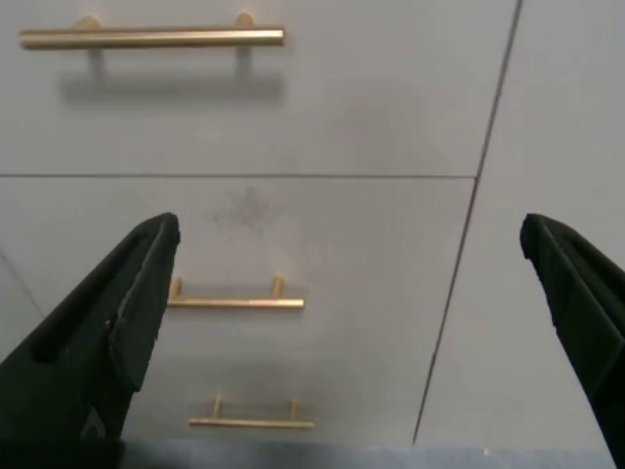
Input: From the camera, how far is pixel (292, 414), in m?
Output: Around 0.589 m
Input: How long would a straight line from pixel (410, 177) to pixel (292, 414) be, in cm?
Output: Around 37.8 cm
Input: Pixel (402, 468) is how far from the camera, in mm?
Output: Around 707 mm
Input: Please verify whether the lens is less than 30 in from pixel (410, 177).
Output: Yes
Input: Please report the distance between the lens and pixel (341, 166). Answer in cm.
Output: Around 34.3 cm
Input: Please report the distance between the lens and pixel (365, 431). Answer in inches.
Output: Around 25.6 in
